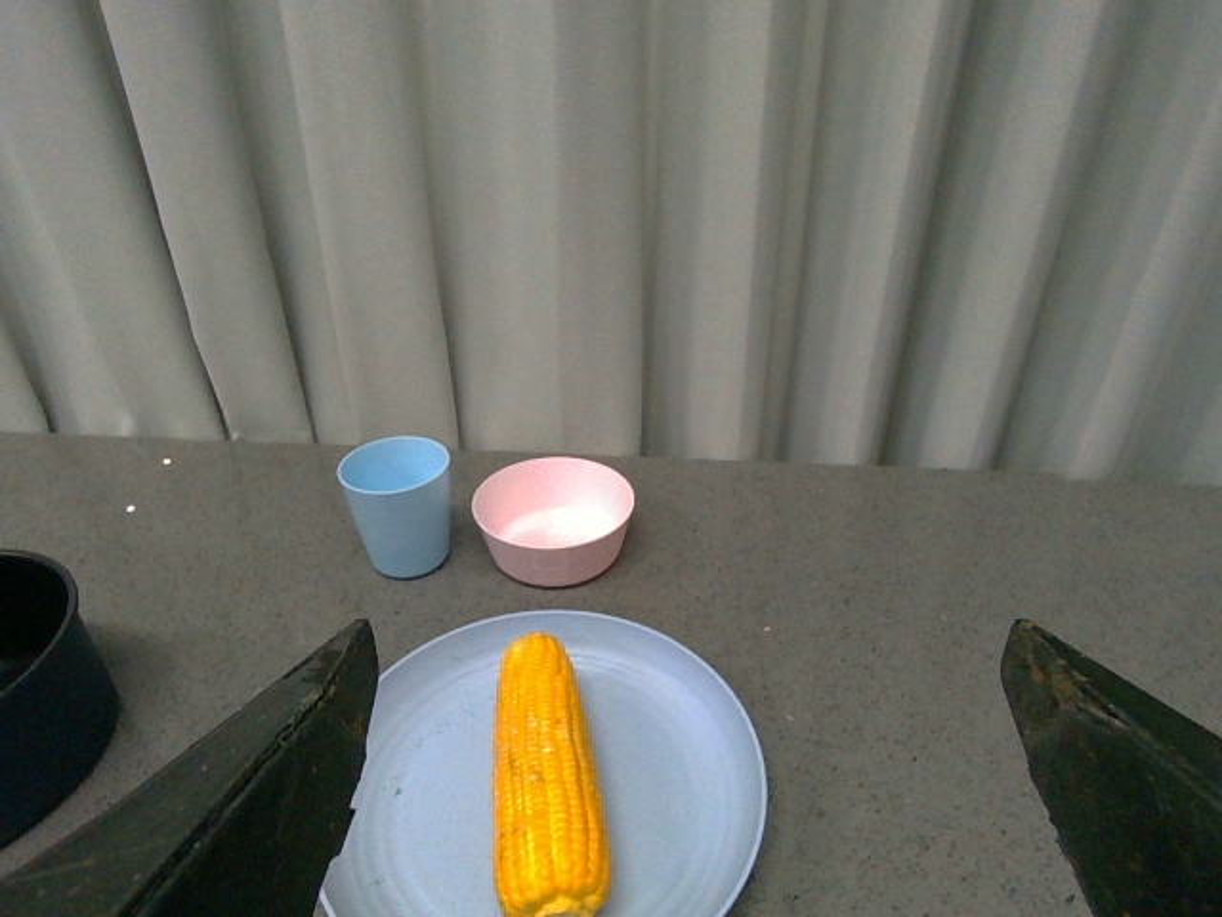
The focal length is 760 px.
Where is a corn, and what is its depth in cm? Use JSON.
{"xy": [548, 845], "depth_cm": 32.4}
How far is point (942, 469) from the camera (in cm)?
70.4
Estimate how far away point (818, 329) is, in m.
0.68
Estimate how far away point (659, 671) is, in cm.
45.3
